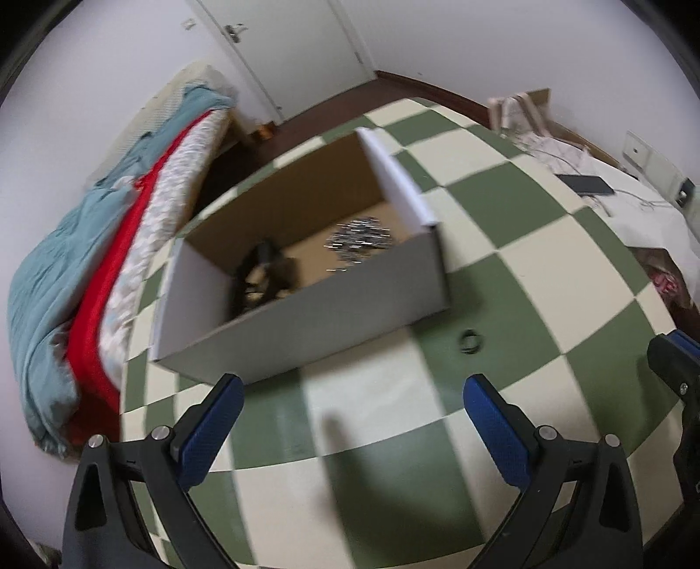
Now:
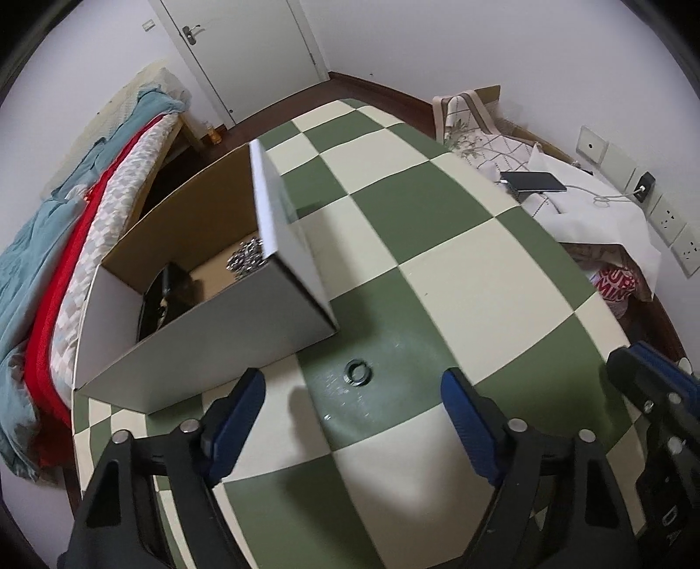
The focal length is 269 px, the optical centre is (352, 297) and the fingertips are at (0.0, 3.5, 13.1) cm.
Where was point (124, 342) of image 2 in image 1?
[211, 317]
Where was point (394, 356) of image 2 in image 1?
[501, 328]
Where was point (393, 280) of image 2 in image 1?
[492, 262]
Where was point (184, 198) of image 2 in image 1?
[288, 176]
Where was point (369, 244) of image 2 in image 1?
[468, 230]
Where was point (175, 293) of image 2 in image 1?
[274, 269]
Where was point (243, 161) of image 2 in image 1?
[351, 144]
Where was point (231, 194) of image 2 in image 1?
[335, 175]
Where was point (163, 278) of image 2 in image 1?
[260, 253]
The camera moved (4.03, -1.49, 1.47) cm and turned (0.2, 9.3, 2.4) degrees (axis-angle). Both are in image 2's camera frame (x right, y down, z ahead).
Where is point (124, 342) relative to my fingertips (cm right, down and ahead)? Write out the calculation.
In image 1: (211, 317)
Lens distortion: too large to triangulate
Depth by eye ≈ 16.0 cm
Right of the camera ≈ -18.7 cm
Down from the camera ≈ 3.8 cm
From the fingertips = (right, down, depth) - fingertips = (-18.7, 3.8, 16.0) - (0.0, 3.5, 13.1) = (-18.7, 0.3, 2.9) cm
Would closing now pinch that exact spot? no
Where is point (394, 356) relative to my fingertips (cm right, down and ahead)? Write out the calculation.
In image 1: (501, 328)
Lens distortion: too large to triangulate
Depth by eye ≈ 13.2 cm
Right of the camera = (x - centre x) * depth / focal length = (394 - 352) * 13.2 / 269 = 2.1 cm
Down from the camera = (y - centre y) * depth / focal length = (356 - 297) * 13.2 / 269 = 2.9 cm
From the fingertips = (right, down, depth) - fingertips = (2.1, 2.9, 13.2) - (0.0, 3.5, 13.1) = (2.1, -0.6, 0.1) cm
Would closing now pinch that exact spot? maybe
